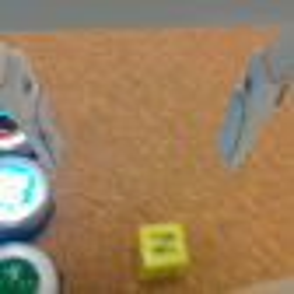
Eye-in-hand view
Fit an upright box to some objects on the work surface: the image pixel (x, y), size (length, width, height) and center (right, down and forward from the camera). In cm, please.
- yellow cube: [162, 246], [3.7, 3.6, 3.5], [1.2, 8.8, 30.3] cm

